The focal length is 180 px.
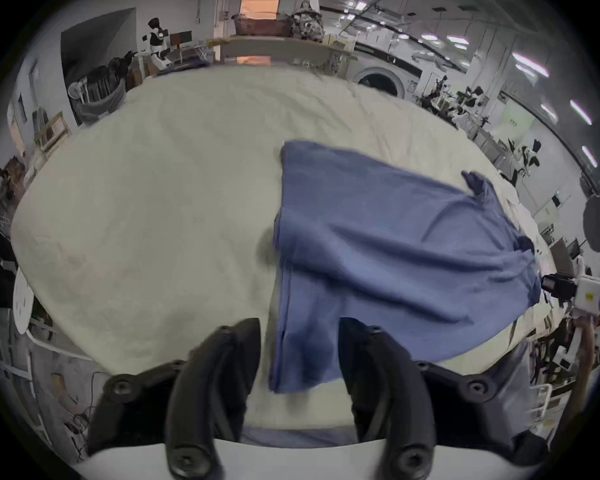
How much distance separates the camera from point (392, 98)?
62.1 cm

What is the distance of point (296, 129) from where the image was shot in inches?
10.43

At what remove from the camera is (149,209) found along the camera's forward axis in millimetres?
152

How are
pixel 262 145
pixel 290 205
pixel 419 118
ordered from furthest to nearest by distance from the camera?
pixel 419 118
pixel 262 145
pixel 290 205

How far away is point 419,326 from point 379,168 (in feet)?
0.722

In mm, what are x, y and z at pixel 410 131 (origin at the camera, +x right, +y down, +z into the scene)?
(310, -304, 398)

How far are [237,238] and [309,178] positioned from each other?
10.9 cm

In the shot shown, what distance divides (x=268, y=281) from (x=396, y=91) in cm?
172.9

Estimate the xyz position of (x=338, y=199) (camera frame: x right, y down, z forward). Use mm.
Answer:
(43, -45, 200)

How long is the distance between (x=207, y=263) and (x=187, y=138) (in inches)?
8.08

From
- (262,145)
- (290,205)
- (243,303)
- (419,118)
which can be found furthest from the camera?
(419,118)

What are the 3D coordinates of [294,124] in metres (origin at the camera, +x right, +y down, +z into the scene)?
(-0.009, -0.198, 0.275)

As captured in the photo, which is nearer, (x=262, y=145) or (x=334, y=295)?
(x=334, y=295)

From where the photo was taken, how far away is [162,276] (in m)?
0.128

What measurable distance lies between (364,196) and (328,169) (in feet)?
0.187

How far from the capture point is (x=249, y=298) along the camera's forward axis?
0.460 ft

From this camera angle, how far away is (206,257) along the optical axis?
0.478 feet

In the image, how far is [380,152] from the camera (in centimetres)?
28.8

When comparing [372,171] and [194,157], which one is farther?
[372,171]

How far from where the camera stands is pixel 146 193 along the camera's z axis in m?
0.159

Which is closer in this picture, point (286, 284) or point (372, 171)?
point (286, 284)

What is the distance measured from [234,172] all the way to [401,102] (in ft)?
2.986

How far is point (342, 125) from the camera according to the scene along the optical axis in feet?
1.016
